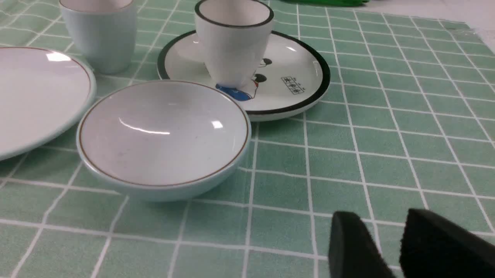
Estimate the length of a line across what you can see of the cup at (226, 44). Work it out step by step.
Physical size ≈ 6.7 cm
Opposite edges: (199, 44), (267, 44)
Apparent size = 267 - 199 = 68 px
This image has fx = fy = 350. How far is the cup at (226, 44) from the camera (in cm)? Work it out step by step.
Depth = focal length × physical size / apparent size = 350 × 6.7 / 68 = 34.5 cm
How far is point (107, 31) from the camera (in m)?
0.350
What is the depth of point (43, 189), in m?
0.271
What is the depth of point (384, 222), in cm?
27.5
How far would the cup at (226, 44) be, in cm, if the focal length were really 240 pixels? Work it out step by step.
Depth = focal length × physical size / apparent size = 240 × 6.7 / 68 = 23.6 cm
